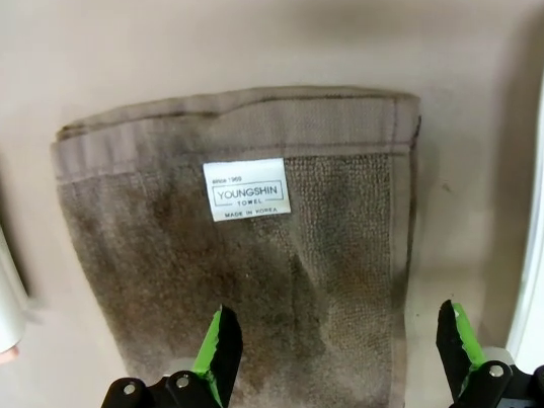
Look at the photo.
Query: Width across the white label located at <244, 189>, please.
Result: Around 0.9 in.
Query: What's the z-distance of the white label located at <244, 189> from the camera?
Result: Around 5.4 in.
